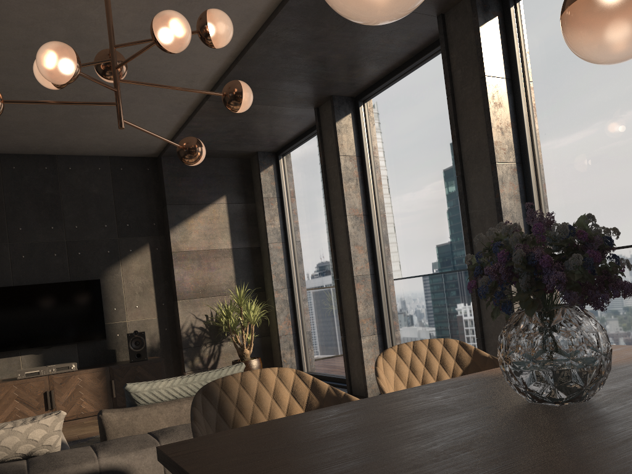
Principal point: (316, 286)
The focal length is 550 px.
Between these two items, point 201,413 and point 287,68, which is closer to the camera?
point 201,413

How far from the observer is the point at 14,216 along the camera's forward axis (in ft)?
20.1

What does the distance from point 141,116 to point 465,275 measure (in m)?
3.55

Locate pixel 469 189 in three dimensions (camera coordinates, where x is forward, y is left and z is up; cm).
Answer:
(397, -112, 71)

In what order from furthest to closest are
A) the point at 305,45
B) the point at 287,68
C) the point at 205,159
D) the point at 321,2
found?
the point at 205,159 > the point at 287,68 > the point at 305,45 > the point at 321,2

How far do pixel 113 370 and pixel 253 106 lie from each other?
10.6ft

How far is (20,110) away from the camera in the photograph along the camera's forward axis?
5.00 m

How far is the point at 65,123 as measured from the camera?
5.45 m

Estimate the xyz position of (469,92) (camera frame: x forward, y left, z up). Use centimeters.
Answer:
(388, -109, 138)

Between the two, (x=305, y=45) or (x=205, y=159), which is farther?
(x=205, y=159)

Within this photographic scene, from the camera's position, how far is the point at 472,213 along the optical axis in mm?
3958

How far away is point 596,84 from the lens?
10.9ft

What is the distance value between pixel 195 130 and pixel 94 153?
4.78ft

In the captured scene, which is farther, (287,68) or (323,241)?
(323,241)

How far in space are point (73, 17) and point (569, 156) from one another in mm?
3377

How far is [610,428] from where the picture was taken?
89 centimetres

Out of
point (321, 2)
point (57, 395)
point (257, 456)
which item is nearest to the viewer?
point (257, 456)

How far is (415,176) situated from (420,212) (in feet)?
1.09

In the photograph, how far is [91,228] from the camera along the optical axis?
6510 mm

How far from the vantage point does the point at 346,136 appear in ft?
17.8

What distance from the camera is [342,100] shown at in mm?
5436

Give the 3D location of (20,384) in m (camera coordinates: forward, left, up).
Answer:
(5.58, 3.03, -1.00)

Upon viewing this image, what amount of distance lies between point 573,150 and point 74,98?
4.13 m
